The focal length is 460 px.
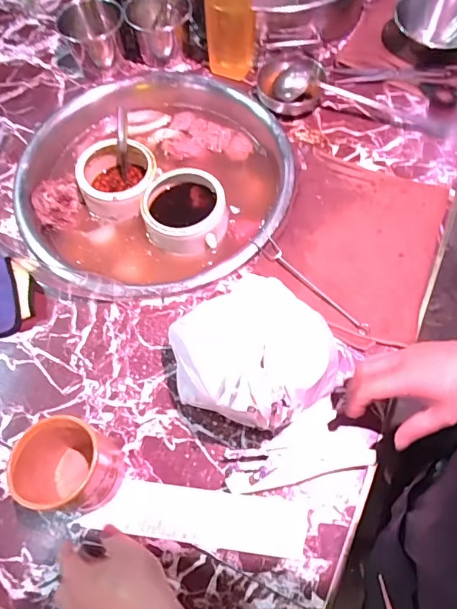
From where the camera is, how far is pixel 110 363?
1.985 ft

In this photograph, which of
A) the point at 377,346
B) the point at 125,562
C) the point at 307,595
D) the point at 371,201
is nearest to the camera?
the point at 125,562

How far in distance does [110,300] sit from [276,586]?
1.331 feet

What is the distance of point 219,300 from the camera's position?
1.620 ft

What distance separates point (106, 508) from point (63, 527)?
0.05 meters

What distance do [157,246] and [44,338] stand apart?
0.711 ft

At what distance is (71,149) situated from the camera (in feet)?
2.68

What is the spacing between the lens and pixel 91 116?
2.673 ft

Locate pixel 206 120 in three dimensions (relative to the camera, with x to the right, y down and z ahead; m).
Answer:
(-0.040, -0.333, 0.829)

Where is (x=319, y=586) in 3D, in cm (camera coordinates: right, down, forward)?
(9.7, 30.1, 48.9)

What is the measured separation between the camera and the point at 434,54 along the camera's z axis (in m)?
0.78

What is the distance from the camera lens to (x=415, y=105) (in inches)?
29.91

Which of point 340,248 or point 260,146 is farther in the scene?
point 260,146

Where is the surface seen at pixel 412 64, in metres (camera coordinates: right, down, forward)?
(0.316, -0.412, 0.785)

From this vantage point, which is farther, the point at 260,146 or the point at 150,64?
the point at 150,64

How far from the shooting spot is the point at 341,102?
2.551 feet

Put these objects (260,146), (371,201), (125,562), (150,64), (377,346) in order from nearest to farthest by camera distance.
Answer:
(125,562), (377,346), (371,201), (260,146), (150,64)

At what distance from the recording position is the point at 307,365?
46.5cm

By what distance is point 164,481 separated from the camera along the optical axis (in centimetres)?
54.0

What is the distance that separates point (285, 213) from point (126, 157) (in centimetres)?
29.3

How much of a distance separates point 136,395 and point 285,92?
0.53m

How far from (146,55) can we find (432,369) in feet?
2.45

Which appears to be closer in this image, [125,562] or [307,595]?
[125,562]
